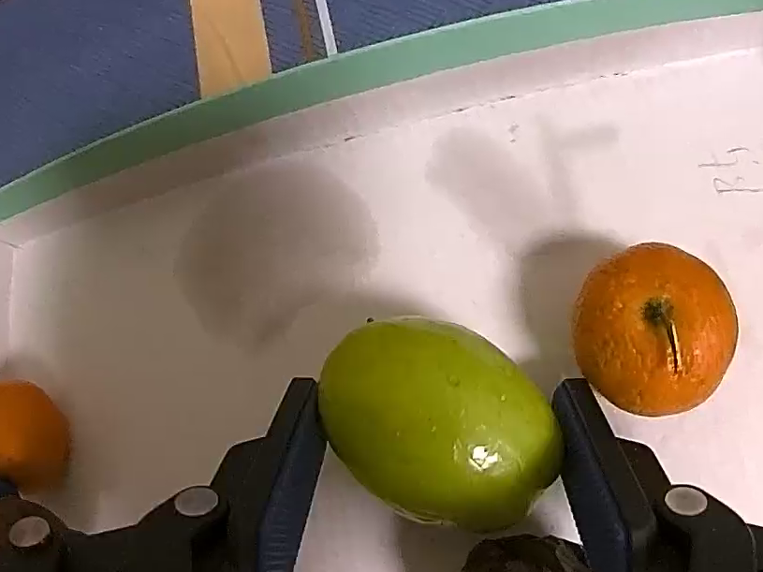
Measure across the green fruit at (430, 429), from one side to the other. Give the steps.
Actual size ≈ 3.6 cm
Edges: (376, 495), (498, 349)
Size in the image = √((498 − 376)² + (495 − 349)²) = 190 px
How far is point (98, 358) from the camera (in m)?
0.151
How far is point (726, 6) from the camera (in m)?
0.130
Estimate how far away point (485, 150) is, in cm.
14.9
